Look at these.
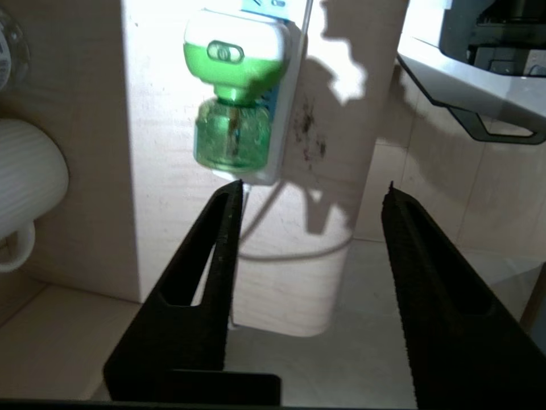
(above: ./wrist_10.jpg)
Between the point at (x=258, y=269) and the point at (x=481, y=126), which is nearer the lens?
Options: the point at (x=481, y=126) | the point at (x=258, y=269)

the point at (x=258, y=269)

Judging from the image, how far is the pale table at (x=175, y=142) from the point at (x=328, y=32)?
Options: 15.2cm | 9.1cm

15.2cm

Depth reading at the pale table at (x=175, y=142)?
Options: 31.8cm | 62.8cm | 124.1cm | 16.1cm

31.8cm

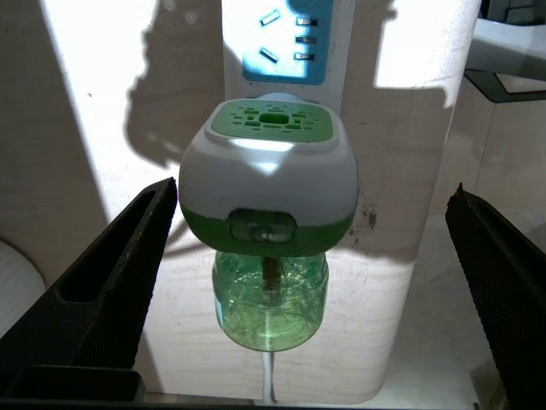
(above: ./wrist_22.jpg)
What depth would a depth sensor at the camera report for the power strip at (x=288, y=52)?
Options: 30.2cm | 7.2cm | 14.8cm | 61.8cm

14.8cm

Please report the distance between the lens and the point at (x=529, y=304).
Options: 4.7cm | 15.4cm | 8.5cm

8.5cm

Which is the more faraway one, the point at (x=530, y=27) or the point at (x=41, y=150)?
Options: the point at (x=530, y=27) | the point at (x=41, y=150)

the point at (x=530, y=27)

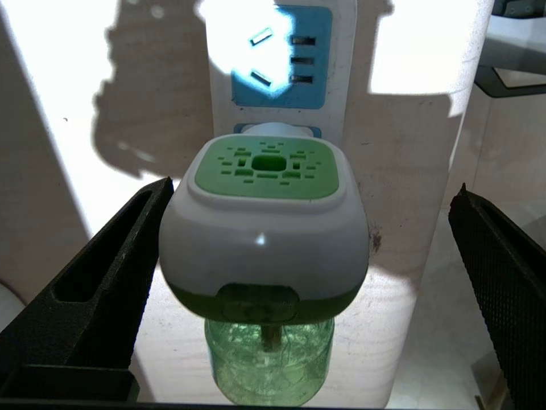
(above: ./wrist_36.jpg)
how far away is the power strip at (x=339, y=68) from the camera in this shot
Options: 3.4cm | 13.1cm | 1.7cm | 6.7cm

13.1cm

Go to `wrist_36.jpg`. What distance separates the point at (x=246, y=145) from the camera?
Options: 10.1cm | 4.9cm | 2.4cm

10.1cm

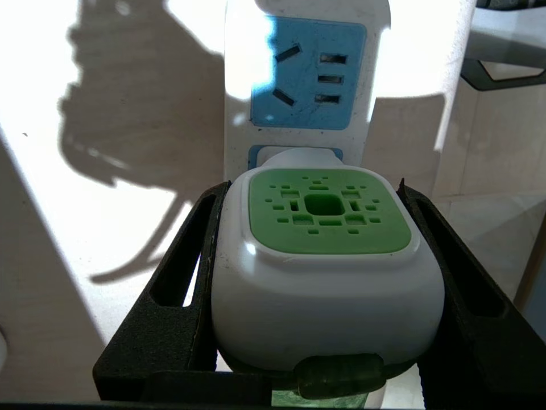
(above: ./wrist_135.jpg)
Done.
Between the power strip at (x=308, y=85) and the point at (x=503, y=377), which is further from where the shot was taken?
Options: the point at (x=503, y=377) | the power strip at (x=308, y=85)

the power strip at (x=308, y=85)

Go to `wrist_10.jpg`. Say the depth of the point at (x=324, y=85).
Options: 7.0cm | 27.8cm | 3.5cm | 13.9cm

27.8cm

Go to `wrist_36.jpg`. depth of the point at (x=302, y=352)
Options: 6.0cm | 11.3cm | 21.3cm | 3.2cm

11.3cm

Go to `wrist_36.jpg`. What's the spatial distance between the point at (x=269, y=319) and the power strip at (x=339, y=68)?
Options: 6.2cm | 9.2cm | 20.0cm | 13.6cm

9.2cm

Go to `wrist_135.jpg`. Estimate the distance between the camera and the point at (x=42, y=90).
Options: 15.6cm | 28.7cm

15.6cm

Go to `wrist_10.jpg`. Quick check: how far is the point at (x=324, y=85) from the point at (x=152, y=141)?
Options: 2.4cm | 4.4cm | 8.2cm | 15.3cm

15.3cm

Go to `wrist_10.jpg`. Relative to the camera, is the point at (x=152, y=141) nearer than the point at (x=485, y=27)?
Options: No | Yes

Yes

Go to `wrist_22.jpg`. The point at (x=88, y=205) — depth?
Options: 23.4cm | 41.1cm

23.4cm

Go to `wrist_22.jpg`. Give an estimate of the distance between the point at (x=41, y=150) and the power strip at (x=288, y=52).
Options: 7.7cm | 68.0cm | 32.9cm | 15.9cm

15.9cm

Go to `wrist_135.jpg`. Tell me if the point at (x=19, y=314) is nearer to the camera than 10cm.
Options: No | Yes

No

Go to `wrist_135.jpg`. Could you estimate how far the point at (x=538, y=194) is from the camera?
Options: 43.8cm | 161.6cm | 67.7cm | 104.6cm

104.6cm

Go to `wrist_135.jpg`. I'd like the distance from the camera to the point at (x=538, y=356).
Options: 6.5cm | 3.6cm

6.5cm

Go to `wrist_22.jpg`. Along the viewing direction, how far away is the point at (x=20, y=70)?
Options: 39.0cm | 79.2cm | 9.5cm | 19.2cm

19.2cm

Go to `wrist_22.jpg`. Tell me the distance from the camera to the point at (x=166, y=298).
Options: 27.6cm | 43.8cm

27.6cm

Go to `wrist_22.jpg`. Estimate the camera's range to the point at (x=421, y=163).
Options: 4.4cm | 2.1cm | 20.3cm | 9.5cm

20.3cm

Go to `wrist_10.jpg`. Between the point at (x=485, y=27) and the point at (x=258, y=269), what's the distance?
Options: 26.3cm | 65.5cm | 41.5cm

65.5cm

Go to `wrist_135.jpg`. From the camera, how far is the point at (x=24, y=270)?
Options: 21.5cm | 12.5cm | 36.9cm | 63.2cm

21.5cm

